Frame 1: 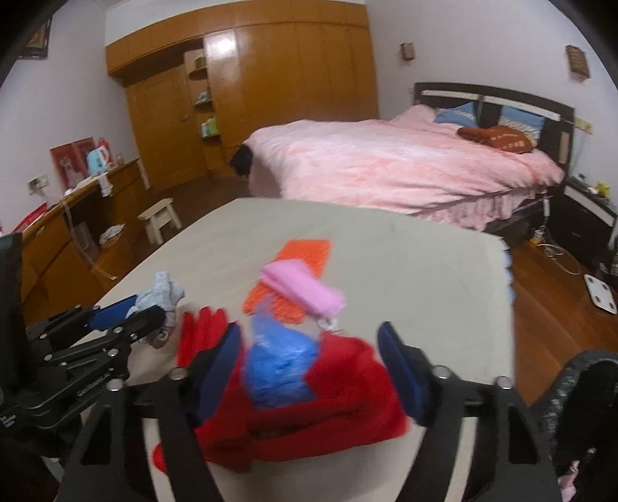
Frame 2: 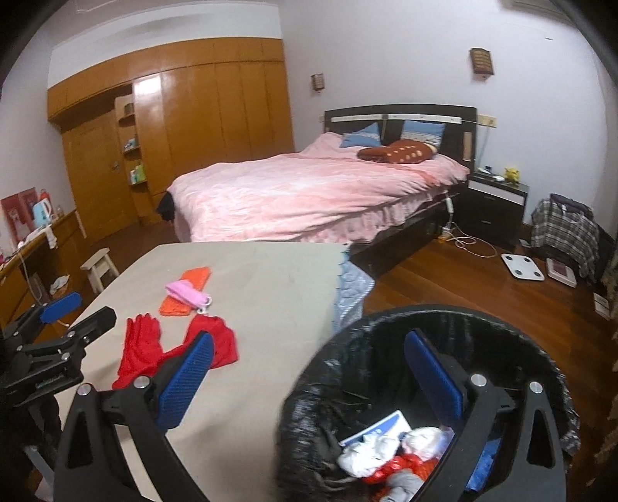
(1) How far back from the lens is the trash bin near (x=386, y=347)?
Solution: Approx. 29.3 cm
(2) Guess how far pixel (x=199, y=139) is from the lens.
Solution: Approx. 265.6 cm
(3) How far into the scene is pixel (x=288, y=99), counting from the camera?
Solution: Approx. 315.3 cm
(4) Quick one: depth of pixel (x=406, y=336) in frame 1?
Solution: Approx. 19.9 cm
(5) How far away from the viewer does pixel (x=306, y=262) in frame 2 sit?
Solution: Approx. 47.1 cm
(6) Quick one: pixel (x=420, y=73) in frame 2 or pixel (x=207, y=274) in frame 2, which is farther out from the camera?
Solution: Pixel (x=420, y=73) in frame 2
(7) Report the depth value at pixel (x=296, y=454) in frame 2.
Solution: Approx. 14.6 cm
